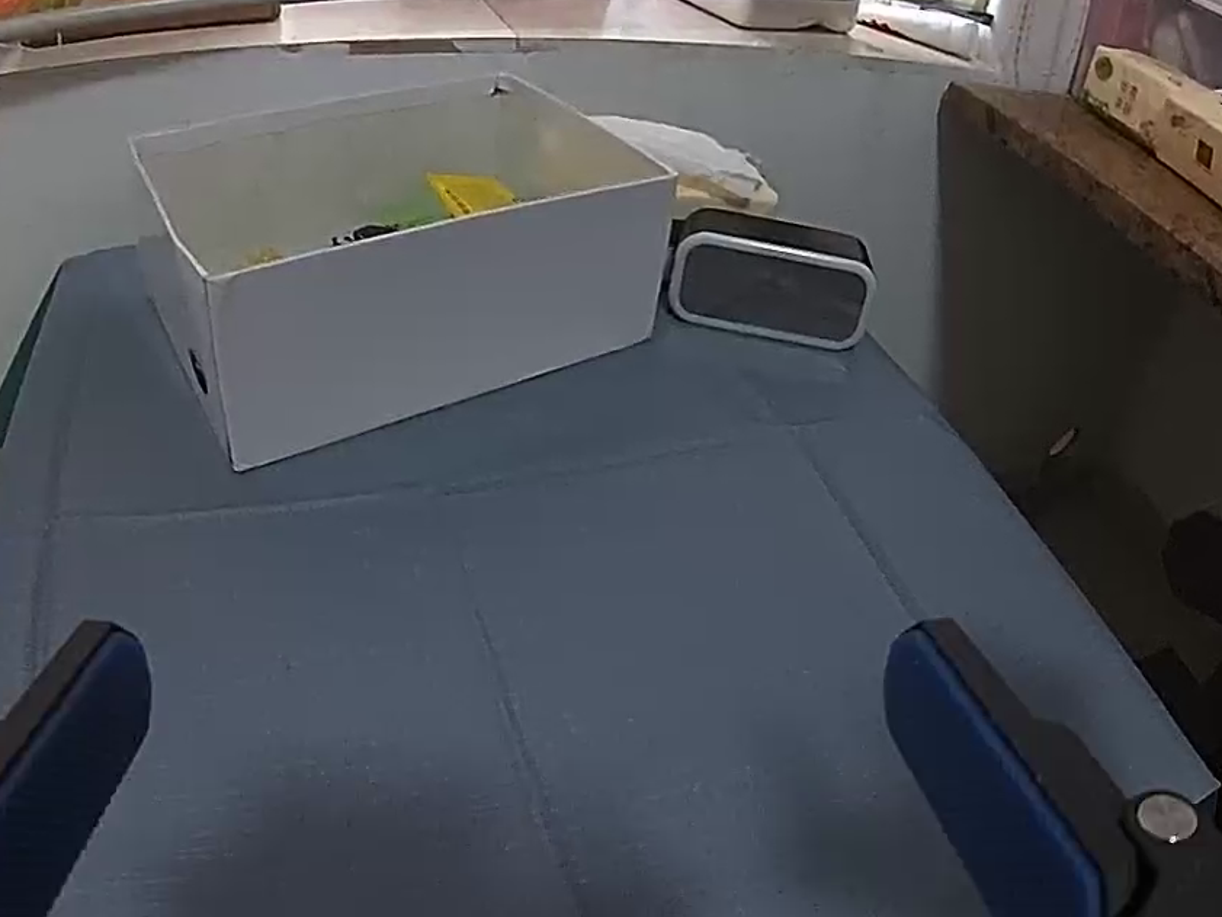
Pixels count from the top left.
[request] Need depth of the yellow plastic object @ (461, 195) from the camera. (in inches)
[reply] about 22.1 in
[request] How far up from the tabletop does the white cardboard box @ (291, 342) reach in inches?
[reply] about 4.7 in
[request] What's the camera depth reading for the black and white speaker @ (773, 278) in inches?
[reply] about 22.7 in
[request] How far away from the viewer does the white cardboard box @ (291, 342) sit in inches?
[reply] about 17.1 in
